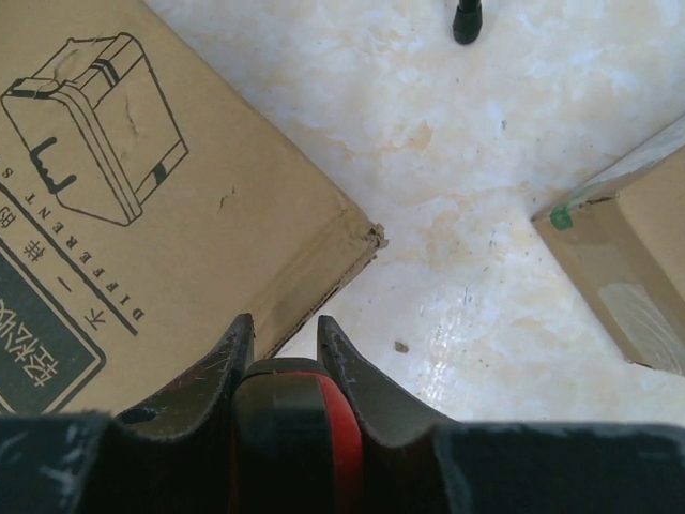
Question: What is the distance between the camera and pixel x=523, y=142? Tell me briefly.
Answer: The depth of pixel x=523, y=142 is 33.2 centimetres.

Question: Estimate how far from the lens pixel x=350, y=81 is. Tell me briefly.
Answer: The z-distance from the camera to pixel x=350, y=81 is 33.1 centimetres.

Question: Pixel x=456, y=147 is how far from the camera? Tell me briefly.
Answer: Measured from the camera, pixel x=456, y=147 is 33.1 centimetres away.

Question: How far off is pixel x=196, y=273 from pixel x=523, y=142? Tell me briefly.
Answer: The segment joining pixel x=523, y=142 and pixel x=196, y=273 has a length of 25.1 centimetres.

Question: Could you tell me how far apart pixel x=350, y=81 and pixel x=496, y=70 really are? Tell me briefly.
Answer: As the crow flies, pixel x=350, y=81 to pixel x=496, y=70 is 10.1 centimetres.

Question: how far away is pixel x=451, y=446 from pixel x=230, y=106
Tell me briefly.
Answer: The real-world distance between pixel x=230, y=106 and pixel x=451, y=446 is approximately 17.1 centimetres.

